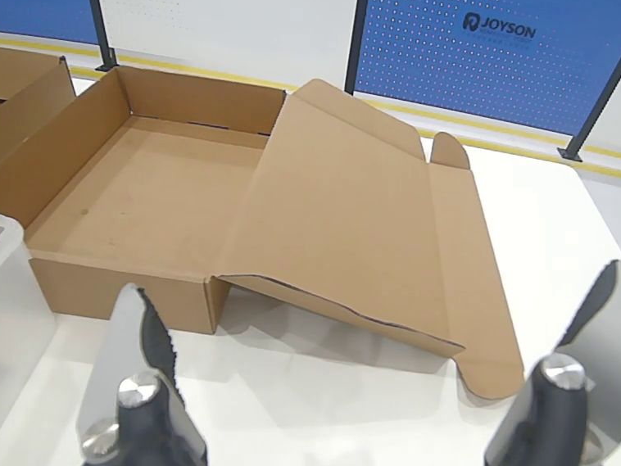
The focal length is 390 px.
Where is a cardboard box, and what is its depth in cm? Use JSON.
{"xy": [160, 183], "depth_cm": 42.8}
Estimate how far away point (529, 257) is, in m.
0.441
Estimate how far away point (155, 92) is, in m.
0.488
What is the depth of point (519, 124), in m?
2.435
